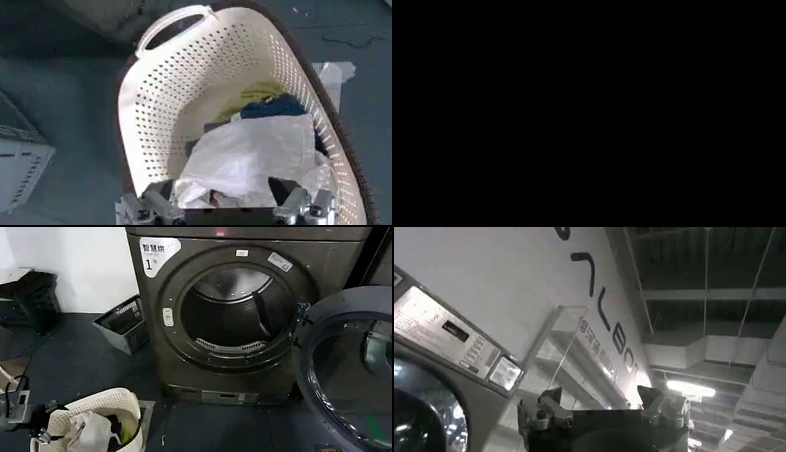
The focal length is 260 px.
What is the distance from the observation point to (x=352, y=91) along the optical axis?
13.33 inches

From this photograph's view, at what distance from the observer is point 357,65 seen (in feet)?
1.119

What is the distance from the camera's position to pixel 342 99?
34.3cm

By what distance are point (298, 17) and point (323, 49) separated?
0.201 ft

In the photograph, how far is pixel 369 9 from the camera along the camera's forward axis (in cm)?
34.3

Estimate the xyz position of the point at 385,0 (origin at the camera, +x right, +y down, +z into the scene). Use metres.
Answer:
(0.251, -0.148, 0.335)

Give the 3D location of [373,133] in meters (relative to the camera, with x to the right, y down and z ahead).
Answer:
(0.229, 0.027, 0.322)

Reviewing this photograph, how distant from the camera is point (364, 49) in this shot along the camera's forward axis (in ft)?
1.113

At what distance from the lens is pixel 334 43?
356mm

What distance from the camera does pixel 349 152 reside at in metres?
0.222

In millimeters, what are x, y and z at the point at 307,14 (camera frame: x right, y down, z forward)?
(164, -143, 377)

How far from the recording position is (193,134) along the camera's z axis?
417mm

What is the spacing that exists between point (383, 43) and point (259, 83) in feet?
0.551

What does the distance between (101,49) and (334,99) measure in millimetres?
442

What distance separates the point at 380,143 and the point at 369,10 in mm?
180

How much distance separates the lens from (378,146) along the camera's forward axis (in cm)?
31.8
